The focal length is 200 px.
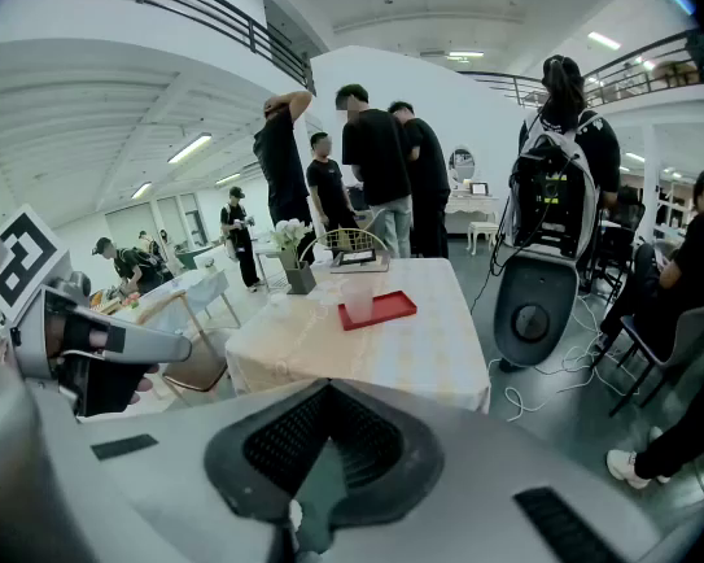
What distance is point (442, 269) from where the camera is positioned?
697mm

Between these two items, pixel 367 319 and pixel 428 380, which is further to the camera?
pixel 367 319

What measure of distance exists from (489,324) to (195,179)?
618.2cm

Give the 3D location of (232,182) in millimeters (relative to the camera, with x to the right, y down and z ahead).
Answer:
(-2853, -2415, 3912)

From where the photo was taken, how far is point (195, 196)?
152.75 inches

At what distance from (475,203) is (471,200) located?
0.077 m

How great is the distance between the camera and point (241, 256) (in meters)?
2.550

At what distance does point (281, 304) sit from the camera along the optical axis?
1.724ft

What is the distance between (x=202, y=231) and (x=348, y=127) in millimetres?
4880

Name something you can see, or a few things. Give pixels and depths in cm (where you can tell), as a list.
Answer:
- black machine [528, 313]
- cup [359, 308]: 46.3 cm

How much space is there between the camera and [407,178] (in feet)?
4.355

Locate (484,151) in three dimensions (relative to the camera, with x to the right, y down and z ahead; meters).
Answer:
(2.215, -2.110, 2.556)

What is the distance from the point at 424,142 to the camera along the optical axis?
1306 millimetres

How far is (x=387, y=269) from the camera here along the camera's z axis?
2.418ft

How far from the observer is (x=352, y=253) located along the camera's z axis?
2.788ft

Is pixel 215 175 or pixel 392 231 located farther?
pixel 215 175

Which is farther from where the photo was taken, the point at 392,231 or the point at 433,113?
the point at 433,113

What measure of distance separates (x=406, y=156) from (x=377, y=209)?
1.563 ft
